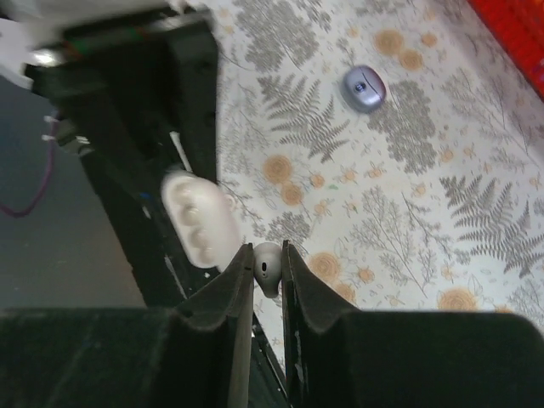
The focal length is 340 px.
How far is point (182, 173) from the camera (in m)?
0.195
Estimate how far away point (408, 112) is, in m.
0.451
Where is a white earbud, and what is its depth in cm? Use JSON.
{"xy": [267, 269], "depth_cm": 13.3}
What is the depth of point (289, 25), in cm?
48.5
